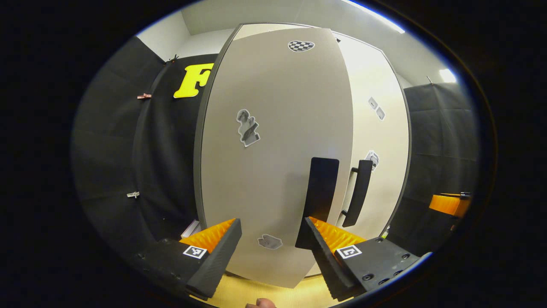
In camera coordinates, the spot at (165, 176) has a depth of 64.9 centimetres.
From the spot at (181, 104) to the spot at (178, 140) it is 26.1 centimetres.
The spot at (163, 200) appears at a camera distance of 64.4 centimetres.
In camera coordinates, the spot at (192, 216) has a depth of 71.0 centimetres.
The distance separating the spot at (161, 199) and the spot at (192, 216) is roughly 25.2 centimetres.
